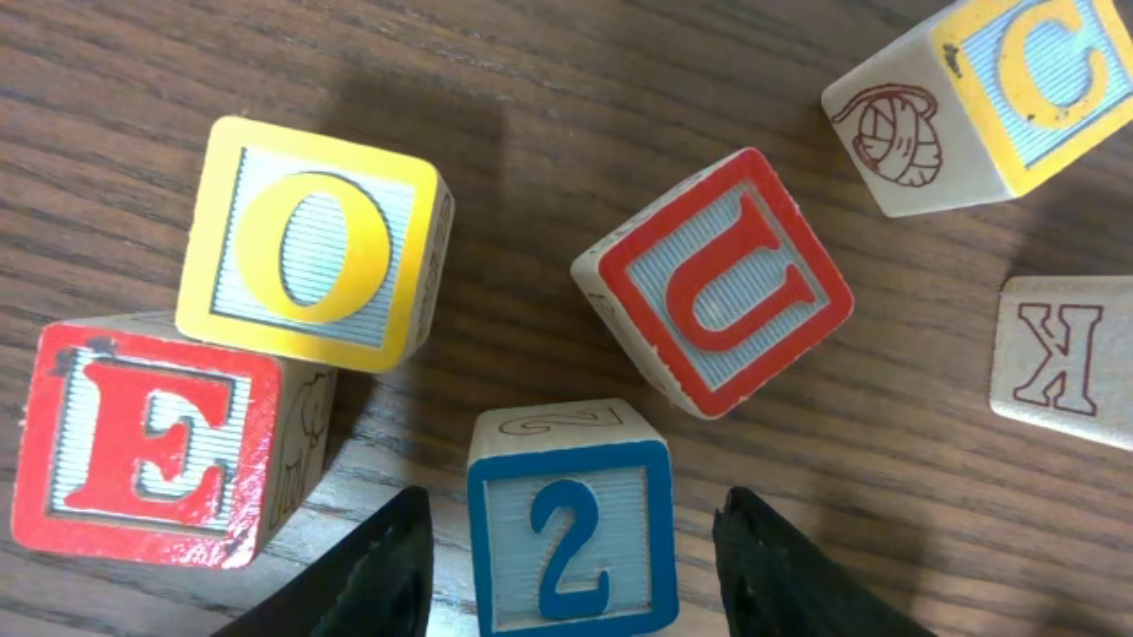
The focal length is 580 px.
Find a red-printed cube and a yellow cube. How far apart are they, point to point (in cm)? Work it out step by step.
Red-printed cube: at (710, 282), depth ≈ 8.2 cm
Yellow cube: at (324, 211), depth ≈ 7.4 cm
Difference across the image ≈ 5.3 cm
Depth difference = 8.2 − 7.4 = 0.8 cm
Total distance = √(difference across the image² + depth difference²) = √(5.3² + 0.8²) = 5.4 cm
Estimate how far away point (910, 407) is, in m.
0.12
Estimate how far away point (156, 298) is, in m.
0.10
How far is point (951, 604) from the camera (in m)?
0.12
